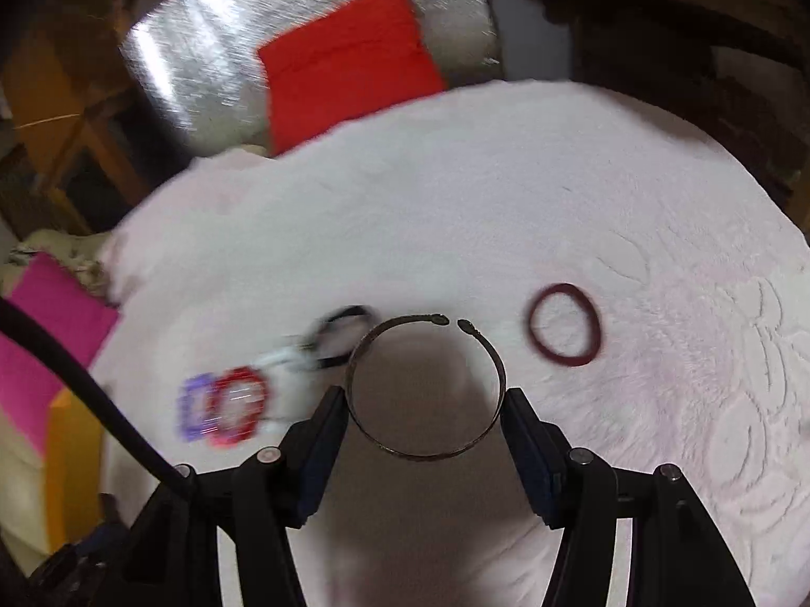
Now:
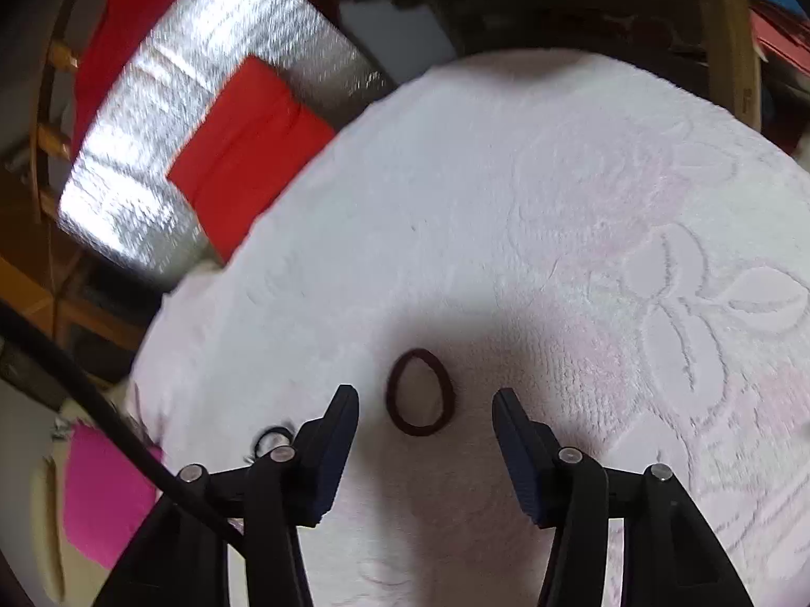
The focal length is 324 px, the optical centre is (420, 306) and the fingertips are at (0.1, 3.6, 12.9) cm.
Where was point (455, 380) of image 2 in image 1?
[605, 323]
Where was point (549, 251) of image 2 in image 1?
[688, 256]
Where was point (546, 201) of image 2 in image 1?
[684, 222]
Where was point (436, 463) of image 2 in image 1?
[578, 393]
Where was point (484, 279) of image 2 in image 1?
[635, 254]
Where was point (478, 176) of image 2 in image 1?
[627, 178]
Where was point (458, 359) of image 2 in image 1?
[609, 306]
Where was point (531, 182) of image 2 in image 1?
[673, 203]
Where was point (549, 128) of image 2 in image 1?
[685, 175]
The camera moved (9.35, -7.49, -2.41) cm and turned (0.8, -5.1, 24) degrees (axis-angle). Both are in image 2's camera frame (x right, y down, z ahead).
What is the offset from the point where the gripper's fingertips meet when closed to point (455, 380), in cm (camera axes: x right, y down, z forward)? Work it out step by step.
Match in image 1: (605, 323)
Lens distortion: too large to triangulate
Depth by eye ≈ 17.4 cm
Right of the camera = (x - centre x) · depth / focal length = (455 - 420) · 17.4 / 324 = 1.9 cm
Down from the camera = (y - centre y) · depth / focal length = (380 - 306) · 17.4 / 324 = 4.0 cm
Offset = (right, down, depth) - fingertips = (1.9, 4.0, 17.4) - (0.1, 3.6, 12.9) = (1.8, 0.4, 4.5) cm
Would closing now pinch that exact spot? no
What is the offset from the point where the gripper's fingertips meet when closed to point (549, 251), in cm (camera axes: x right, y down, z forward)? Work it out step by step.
Match in image 1: (688, 256)
Lens distortion: too large to triangulate
Depth by eye ≈ 17.3 cm
Right of the camera ≈ 7.3 cm
Down from the camera ≈ -3.1 cm
Offset = (right, down, depth) - fingertips = (7.3, -3.1, 17.3) - (0.1, 3.6, 12.9) = (7.2, -6.7, 4.4) cm
Would closing now pinch that exact spot? no
